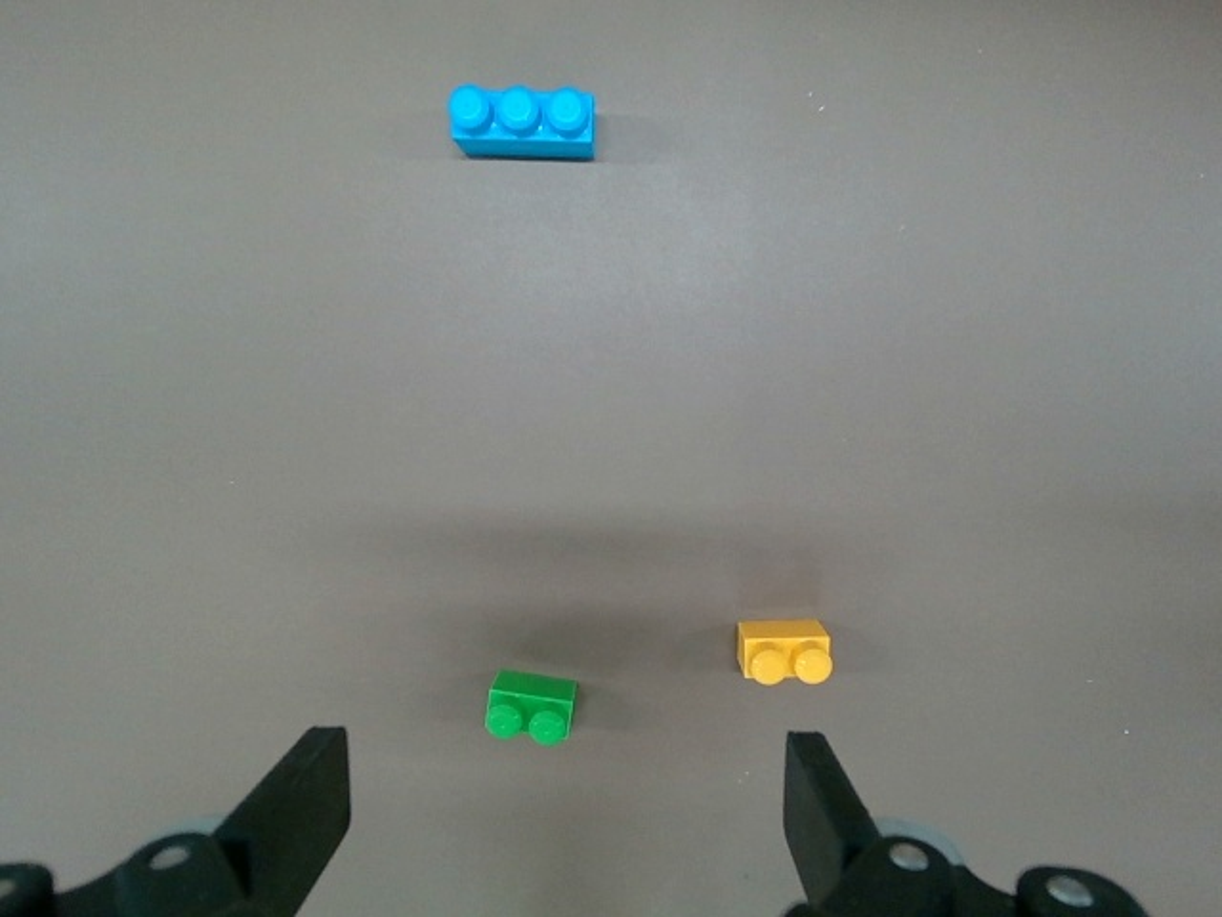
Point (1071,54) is 0 inches above the table.
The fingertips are 16 inches off the table.
